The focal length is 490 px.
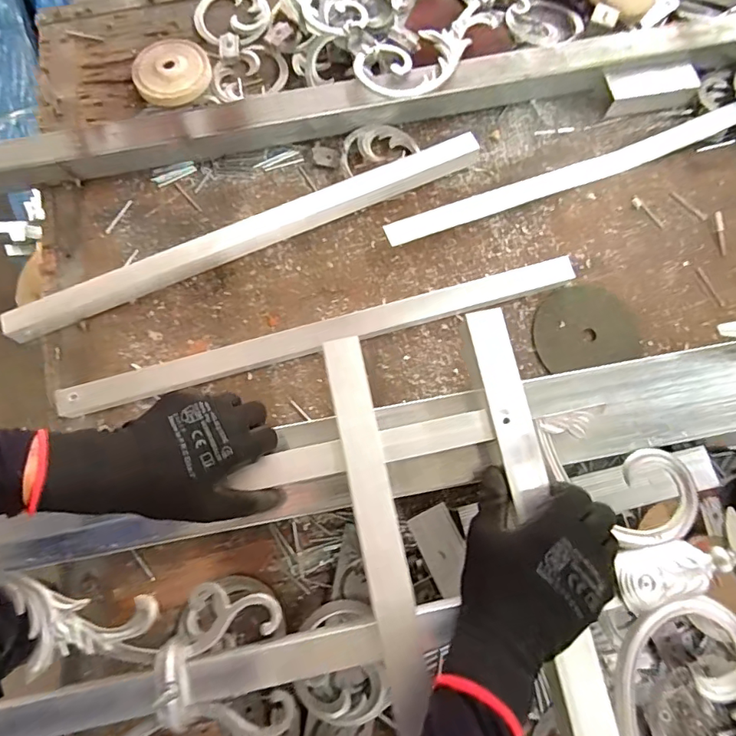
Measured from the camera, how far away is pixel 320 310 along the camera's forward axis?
54.3 centimetres

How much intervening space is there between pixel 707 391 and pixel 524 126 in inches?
14.97

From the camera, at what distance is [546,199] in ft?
1.890

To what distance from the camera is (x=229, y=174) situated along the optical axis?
59.8cm

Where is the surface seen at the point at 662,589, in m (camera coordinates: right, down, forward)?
(0.216, 0.163, 0.359)

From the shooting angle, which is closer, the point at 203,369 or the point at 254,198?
the point at 203,369

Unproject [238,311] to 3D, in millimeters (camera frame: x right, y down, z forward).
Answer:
(-144, -63, 545)

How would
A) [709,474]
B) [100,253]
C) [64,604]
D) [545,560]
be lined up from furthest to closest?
[100,253] > [709,474] > [64,604] > [545,560]

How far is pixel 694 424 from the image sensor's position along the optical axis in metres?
0.425

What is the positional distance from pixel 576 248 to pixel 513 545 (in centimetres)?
36.7

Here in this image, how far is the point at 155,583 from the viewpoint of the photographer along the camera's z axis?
0.472 meters

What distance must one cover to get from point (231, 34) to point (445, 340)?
482mm

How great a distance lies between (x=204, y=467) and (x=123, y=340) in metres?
0.256

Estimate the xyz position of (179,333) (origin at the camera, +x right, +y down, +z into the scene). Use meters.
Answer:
(-0.207, -0.038, 0.539)

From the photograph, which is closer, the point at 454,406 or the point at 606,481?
the point at 454,406

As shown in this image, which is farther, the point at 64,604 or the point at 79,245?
the point at 79,245

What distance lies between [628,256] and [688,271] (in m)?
0.068

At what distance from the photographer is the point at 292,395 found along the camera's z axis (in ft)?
1.713

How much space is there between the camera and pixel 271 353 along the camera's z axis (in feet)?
1.647

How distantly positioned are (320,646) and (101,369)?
0.362 meters

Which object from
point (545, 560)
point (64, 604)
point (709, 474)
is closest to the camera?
point (545, 560)

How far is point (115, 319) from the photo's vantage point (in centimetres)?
53.9

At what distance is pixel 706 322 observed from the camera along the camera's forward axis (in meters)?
0.533
